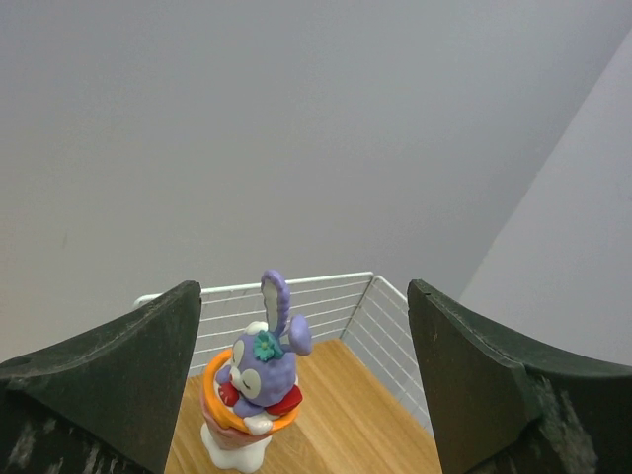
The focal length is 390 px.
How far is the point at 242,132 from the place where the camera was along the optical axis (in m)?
0.44

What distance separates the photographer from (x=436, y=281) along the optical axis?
57.6 cm

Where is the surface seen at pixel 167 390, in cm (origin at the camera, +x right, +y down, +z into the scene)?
(-4.5, 4.5, 11.6)

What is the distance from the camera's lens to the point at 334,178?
47.9 centimetres

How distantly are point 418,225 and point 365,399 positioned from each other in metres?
0.29

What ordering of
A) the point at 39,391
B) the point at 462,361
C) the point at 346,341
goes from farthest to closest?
the point at 346,341 → the point at 462,361 → the point at 39,391

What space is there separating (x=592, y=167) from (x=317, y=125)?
1.104 feet

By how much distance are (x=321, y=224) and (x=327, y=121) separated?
130mm

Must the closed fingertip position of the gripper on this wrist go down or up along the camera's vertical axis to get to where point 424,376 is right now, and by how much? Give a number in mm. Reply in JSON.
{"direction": "down", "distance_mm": 26}

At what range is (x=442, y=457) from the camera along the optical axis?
11.0 centimetres

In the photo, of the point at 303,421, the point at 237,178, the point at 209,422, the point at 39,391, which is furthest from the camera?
the point at 237,178

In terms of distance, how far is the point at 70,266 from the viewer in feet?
1.56

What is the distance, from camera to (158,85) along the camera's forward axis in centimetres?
40.4

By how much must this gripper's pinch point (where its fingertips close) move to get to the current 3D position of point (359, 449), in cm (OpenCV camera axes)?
(3.2, 11.5, 9.8)

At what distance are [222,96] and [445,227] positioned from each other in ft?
1.09

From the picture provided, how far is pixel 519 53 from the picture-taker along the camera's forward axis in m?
0.44

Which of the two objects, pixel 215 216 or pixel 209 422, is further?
pixel 215 216

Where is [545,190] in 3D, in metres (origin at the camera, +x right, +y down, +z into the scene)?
(0.300, -0.065, 0.509)

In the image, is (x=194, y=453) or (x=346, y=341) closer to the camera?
(x=194, y=453)

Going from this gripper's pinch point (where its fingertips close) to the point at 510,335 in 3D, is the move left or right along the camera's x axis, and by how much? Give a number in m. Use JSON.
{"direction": "right", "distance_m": 0.051}

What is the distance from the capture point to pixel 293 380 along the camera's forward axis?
18.4 centimetres

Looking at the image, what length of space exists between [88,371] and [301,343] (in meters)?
0.09

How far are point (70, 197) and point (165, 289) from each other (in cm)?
15.7

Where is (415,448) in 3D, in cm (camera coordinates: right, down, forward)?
(6.7, 14.6, 26.7)

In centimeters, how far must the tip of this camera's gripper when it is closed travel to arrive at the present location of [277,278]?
1.9

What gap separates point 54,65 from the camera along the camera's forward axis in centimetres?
38.1

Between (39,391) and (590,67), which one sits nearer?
(39,391)
